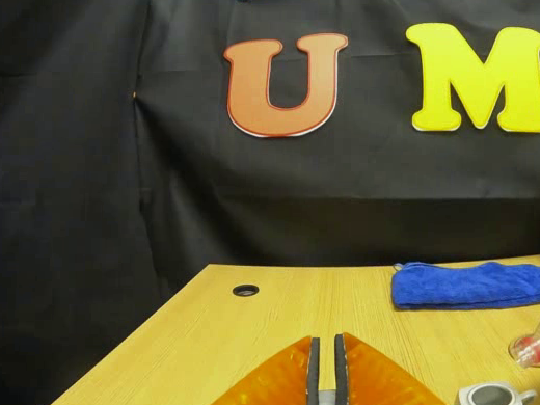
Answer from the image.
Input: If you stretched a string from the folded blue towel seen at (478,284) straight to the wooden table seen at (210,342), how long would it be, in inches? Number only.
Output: 18.5
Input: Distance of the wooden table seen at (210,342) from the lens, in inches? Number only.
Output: 17.4
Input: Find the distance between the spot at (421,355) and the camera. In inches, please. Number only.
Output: 14.4
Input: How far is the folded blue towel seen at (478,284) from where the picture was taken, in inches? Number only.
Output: 19.5
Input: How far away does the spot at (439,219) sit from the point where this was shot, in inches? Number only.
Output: 25.6
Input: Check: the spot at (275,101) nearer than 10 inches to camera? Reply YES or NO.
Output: NO
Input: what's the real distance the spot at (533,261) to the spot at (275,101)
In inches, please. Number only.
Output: 29.6
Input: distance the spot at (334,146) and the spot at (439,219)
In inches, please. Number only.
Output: 11.7
